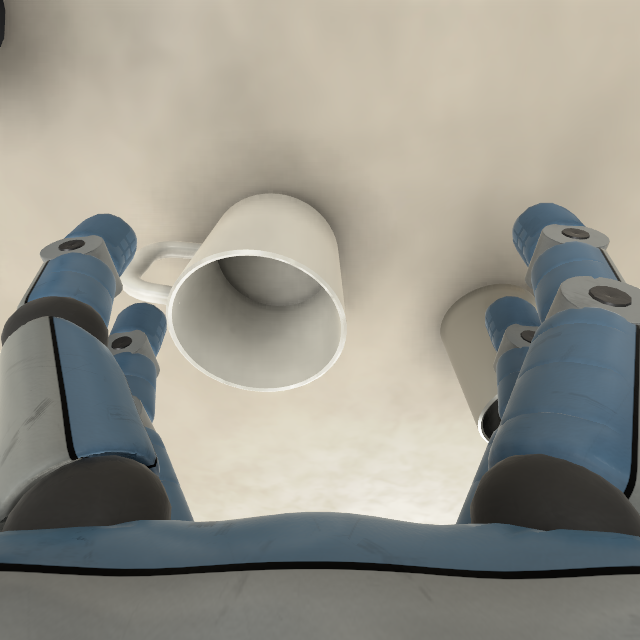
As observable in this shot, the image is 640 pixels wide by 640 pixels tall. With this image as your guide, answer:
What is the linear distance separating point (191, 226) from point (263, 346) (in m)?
0.100

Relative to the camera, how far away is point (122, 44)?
0.191m

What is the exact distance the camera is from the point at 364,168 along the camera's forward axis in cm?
22.7

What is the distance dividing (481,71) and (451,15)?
32 millimetres

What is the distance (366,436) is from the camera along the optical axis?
1.307ft

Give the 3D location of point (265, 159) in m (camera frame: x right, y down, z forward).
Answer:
(-0.035, -0.102, 0.225)

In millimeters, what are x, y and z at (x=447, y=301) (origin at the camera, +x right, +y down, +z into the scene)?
(104, -15, 288)

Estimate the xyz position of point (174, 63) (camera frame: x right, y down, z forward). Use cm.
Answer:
(-8.0, -14.2, 19.5)

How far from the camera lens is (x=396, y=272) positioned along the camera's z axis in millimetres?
272

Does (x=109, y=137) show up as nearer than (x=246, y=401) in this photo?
Yes

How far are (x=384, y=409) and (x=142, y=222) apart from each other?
27.9 cm

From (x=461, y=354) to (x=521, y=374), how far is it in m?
0.205

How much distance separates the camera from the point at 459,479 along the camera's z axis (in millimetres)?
451

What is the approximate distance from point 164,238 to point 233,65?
12.1 centimetres

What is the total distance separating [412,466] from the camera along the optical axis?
1.424ft

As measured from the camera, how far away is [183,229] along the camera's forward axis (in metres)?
0.253

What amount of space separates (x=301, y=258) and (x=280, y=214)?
48 millimetres

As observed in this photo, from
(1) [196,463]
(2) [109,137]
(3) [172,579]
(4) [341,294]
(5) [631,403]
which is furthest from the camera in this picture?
(1) [196,463]

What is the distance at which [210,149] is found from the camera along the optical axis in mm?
222

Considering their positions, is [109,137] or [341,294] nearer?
[341,294]

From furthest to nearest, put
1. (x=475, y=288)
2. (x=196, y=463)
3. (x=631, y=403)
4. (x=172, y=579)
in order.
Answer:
(x=196, y=463) > (x=475, y=288) > (x=631, y=403) > (x=172, y=579)

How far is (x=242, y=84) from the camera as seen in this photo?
0.659 ft
